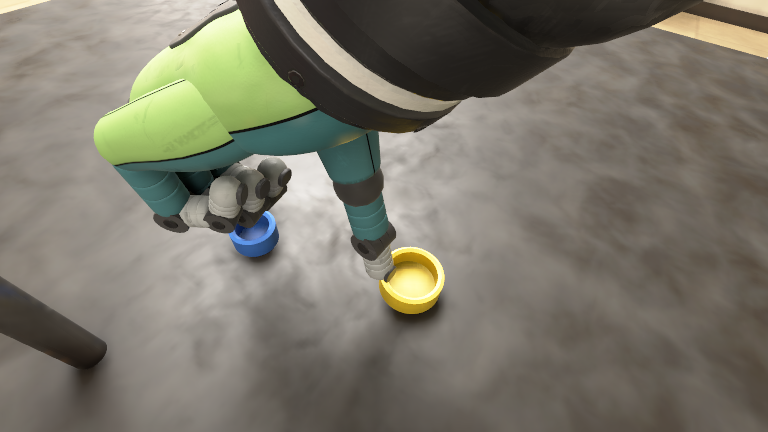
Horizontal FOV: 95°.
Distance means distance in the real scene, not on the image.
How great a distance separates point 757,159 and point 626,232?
0.645 ft

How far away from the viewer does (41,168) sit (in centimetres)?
26.9

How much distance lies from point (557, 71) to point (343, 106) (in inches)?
17.26

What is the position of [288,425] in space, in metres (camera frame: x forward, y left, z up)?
(0.174, 0.047, -0.104)

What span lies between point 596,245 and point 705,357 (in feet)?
0.28

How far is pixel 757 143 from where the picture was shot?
1.154 feet

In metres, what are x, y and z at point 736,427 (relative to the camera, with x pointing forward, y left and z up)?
(0.187, -0.188, -0.113)

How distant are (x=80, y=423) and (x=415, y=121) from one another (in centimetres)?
21.7

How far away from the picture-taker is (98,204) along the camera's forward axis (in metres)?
0.25

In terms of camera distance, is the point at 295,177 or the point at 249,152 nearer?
the point at 249,152

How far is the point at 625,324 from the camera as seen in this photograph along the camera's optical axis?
0.721 ft

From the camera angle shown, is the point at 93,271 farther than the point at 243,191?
Yes

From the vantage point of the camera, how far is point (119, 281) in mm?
216

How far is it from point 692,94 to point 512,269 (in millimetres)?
361

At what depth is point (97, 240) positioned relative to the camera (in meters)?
0.23

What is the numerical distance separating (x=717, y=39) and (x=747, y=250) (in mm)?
3260

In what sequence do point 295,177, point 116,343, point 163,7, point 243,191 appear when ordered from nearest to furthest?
point 243,191
point 116,343
point 295,177
point 163,7

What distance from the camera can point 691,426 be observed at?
18.6 cm

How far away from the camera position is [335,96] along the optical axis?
0.06 m

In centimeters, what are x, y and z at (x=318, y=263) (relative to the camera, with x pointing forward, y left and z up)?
(23.3, 4.4, -3.2)

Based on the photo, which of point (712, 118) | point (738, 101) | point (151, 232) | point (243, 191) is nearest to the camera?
point (243, 191)

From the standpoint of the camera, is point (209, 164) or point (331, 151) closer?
point (209, 164)

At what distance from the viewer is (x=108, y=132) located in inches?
4.08
